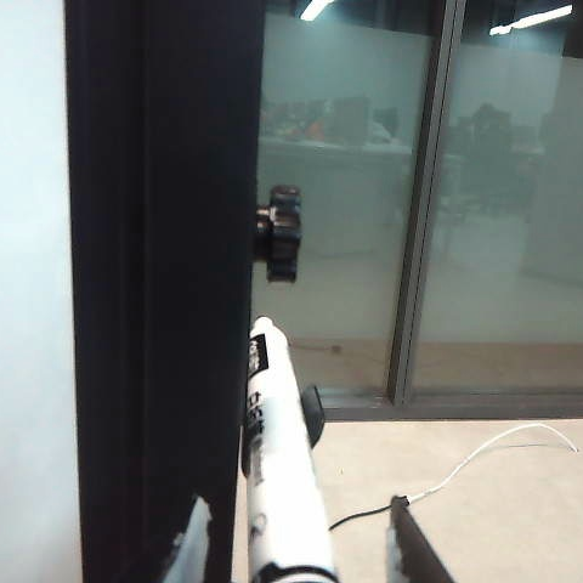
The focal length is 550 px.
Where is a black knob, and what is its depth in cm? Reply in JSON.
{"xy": [279, 230], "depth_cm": 11.7}
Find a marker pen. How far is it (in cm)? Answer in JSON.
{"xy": [279, 486], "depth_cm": 10.7}
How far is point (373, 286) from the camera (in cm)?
166.3
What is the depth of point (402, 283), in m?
1.664
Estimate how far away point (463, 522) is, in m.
1.401
